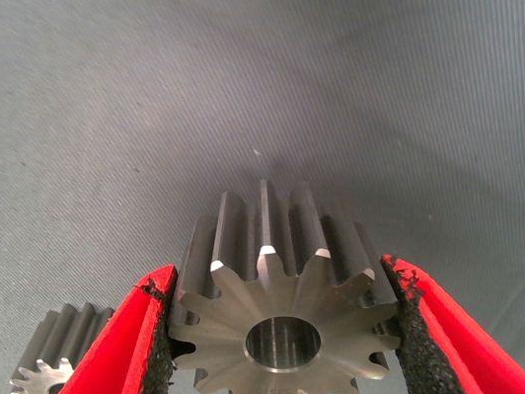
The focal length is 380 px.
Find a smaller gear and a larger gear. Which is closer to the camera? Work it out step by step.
Smaller gear: at (57, 371), depth ≈ 13.2 cm
Larger gear: at (284, 333), depth ≈ 8.5 cm
Depths: 8.5 < 13.2
Answer: larger gear
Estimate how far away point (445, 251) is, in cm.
13.6
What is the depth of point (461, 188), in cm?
12.1
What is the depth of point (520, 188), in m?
0.120
